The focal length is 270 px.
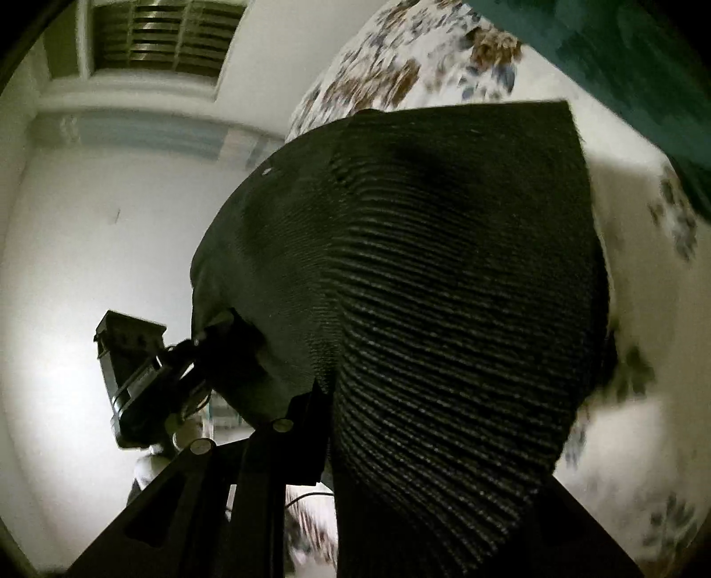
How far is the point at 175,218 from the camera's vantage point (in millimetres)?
1577

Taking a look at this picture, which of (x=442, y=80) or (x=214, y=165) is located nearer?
(x=442, y=80)

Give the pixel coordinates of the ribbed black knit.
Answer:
(444, 311)

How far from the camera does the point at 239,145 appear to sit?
4.869 ft

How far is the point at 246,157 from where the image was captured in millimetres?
1633

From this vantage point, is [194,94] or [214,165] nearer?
[194,94]

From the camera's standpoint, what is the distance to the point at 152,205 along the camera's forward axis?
57.50 inches

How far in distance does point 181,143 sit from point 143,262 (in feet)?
2.833

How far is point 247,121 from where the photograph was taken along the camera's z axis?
1419 mm

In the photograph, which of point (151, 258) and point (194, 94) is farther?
point (151, 258)

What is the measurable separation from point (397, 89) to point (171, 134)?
5.721 ft

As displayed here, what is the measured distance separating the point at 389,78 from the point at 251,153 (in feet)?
5.382

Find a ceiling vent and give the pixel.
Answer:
(160, 40)

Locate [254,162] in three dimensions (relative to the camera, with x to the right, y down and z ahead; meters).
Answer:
(-0.703, -1.012, 1.694)

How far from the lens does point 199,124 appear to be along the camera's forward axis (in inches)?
50.41

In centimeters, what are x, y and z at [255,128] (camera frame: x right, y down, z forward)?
(-65.9, -118.9, 150.3)

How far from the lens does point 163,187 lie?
4.885 feet

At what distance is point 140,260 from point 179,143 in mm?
852

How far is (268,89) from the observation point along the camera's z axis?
113.8 centimetres
